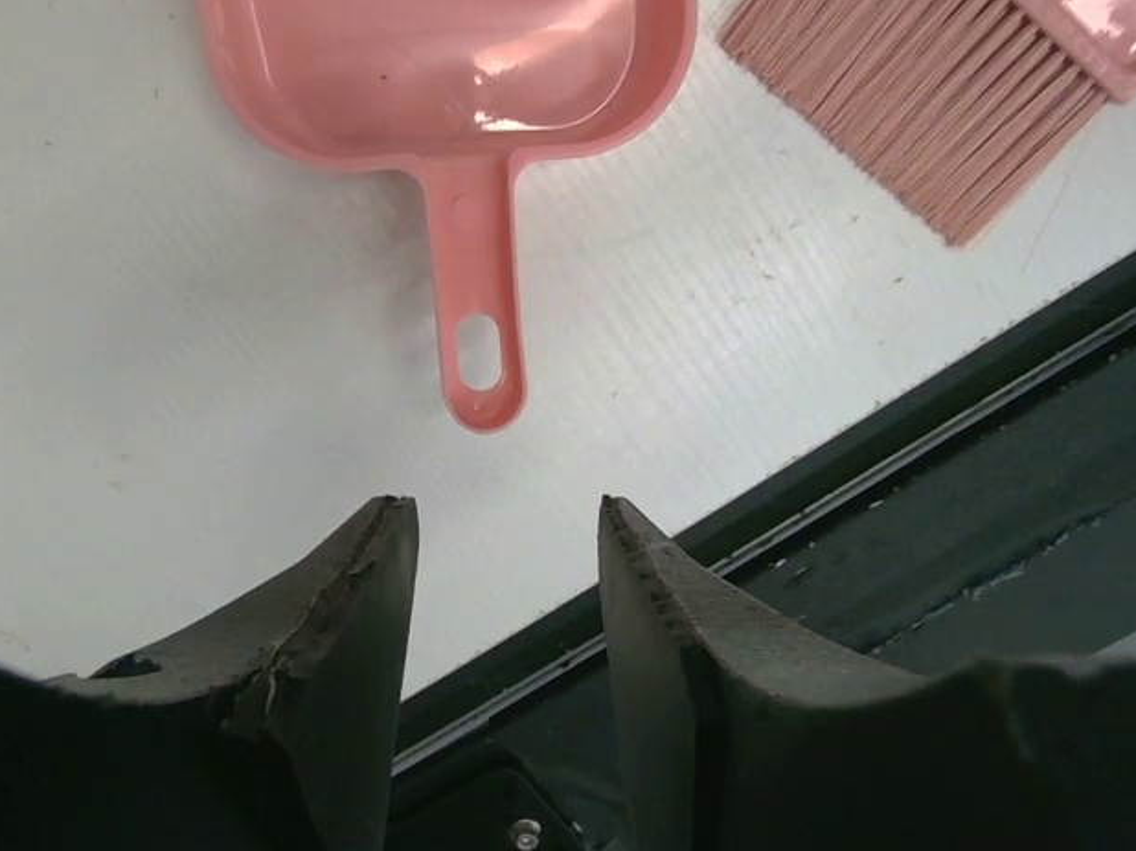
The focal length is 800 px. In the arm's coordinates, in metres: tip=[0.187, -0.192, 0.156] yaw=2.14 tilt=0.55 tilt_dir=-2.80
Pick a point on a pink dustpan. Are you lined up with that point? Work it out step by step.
Pink dustpan: at (442, 74)
Going straight down, the gripper lands at: (464, 351)
Error right in the image ~ -0.005 m
Error up in the image ~ 0.089 m
Image right, in the arm's axes = (cos(yaw), sin(yaw)) = (cos(2.14), sin(2.14)) = (-0.539, 0.842)
Image up, in the arm's axes = (-sin(yaw), cos(yaw)) = (-0.842, -0.539)
Move = error right * image right + error up * image up = -0.005 * (-0.539, 0.842) + 0.089 * (-0.842, -0.539) = (-0.072, -0.052) m
Target = tip + move = (0.187, -0.192) + (-0.072, -0.052) = (0.115, -0.244) m
Distance to move = sqrt((-0.072)**2 + (-0.052)**2) = 0.089 m
Lined up (within 0.02 m)? 0.089 >= 0.02, so no
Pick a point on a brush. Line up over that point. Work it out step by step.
Brush: at (949, 68)
Going straight down, the gripper lands at: (464, 351)
Error right in the image ~ 0.163 m
Error up in the image ~ 0.094 m
Image right, in the arm's axes = (cos(yaw), sin(yaw)) = (cos(2.14), sin(2.14)) = (-0.539, 0.842)
Image up, in the arm's axes = (-sin(yaw), cos(yaw)) = (-0.842, -0.539)
Move = error right * image right + error up * image up = 0.163 * (-0.539, 0.842) + 0.094 * (-0.842, -0.539) = (-0.167, 0.087) m
Target = tip + move = (0.187, -0.192) + (-0.167, 0.087) = (0.020, -0.105) m
Distance to move = sqrt((-0.167)**2 + 0.087**2) = 0.188 m
Lined up before the move (within 0.02 m)? 0.188 >= 0.02, so no
